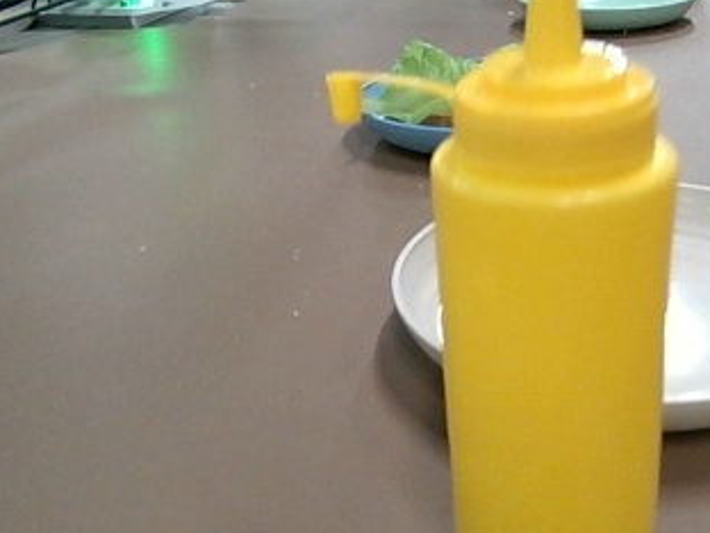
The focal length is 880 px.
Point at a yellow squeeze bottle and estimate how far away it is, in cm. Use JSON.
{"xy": [554, 176], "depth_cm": 14.9}
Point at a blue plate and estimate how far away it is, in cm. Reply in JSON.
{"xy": [387, 128], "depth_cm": 57.4}
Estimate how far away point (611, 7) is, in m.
0.900
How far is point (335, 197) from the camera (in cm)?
52.8
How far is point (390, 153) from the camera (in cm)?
59.3
